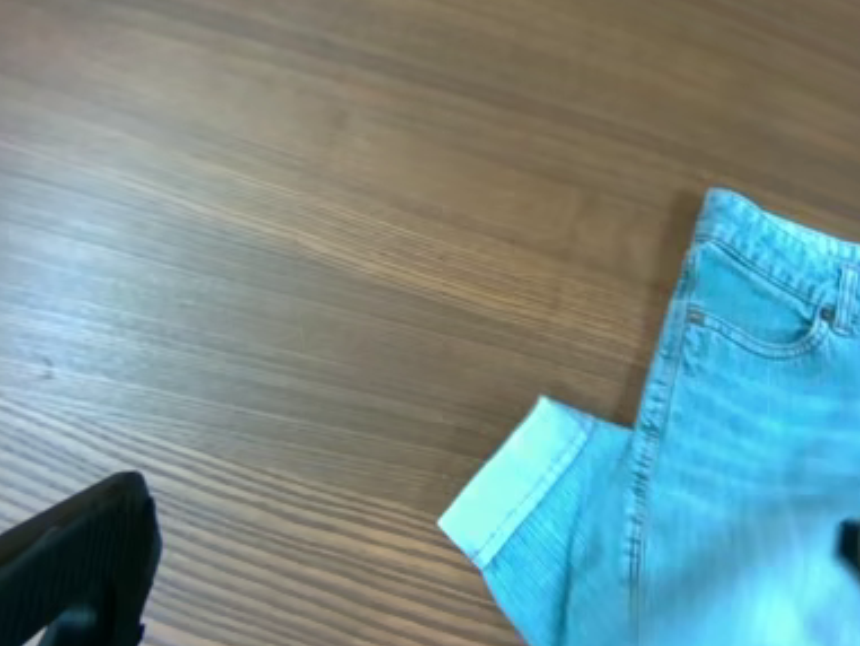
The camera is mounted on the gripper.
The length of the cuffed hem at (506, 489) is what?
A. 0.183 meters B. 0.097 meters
B
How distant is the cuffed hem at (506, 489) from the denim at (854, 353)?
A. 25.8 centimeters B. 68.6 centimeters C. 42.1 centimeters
A
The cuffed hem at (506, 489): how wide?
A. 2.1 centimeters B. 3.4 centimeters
B
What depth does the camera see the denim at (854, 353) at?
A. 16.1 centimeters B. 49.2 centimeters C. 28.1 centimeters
B
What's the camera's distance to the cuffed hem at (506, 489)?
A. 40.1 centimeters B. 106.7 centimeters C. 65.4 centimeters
A
